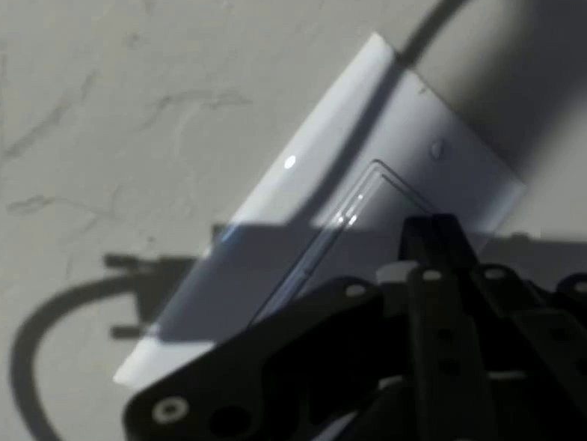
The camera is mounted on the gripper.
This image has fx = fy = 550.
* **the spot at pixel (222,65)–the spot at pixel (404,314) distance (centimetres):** 8.0
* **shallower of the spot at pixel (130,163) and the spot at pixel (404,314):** spot at pixel (404,314)
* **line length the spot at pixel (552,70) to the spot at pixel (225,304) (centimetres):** 13.3
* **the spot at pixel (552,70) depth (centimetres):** 18.0
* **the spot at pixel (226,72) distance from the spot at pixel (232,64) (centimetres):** 0.3
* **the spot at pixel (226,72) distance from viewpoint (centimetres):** 14.7
